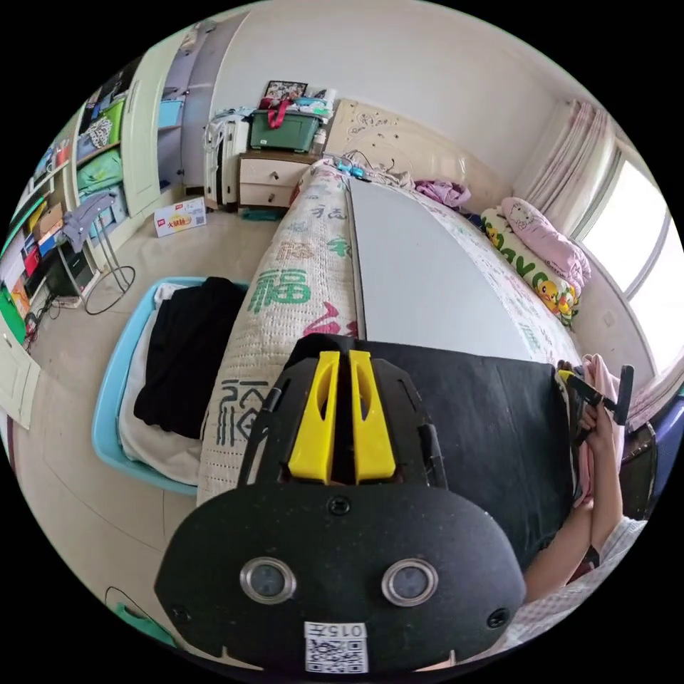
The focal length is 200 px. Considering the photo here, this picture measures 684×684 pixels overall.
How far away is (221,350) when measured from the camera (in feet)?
1.413

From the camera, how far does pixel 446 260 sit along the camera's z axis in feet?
1.782

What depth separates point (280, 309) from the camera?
281 millimetres

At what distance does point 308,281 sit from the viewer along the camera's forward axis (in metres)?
0.332

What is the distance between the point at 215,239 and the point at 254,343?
1.458 meters

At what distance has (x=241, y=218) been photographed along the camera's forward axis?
134.9 centimetres

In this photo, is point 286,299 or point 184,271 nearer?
point 286,299

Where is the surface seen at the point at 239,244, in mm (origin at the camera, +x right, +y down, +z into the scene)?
(-739, -724, 1170)

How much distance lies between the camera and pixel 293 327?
0.266 meters

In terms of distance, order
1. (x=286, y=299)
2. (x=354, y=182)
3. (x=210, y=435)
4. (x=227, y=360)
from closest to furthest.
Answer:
(x=210, y=435), (x=227, y=360), (x=286, y=299), (x=354, y=182)

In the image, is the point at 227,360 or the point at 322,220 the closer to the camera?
the point at 227,360

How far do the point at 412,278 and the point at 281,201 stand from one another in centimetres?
150.1

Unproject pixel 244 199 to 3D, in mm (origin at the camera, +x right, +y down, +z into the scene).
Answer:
(-813, -1212, 1230)

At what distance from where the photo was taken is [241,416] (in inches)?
7.54

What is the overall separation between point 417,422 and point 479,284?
0.644 metres

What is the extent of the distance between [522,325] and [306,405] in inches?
30.08

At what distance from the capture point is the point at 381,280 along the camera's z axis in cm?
36.2

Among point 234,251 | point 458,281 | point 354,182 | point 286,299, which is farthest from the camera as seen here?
point 234,251

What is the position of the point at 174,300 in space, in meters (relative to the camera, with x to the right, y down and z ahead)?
(-0.507, -0.144, 0.454)

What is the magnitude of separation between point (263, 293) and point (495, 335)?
0.501m

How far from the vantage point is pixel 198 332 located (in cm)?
41.2

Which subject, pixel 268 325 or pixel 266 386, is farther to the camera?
pixel 268 325

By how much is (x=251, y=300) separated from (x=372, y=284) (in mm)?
212
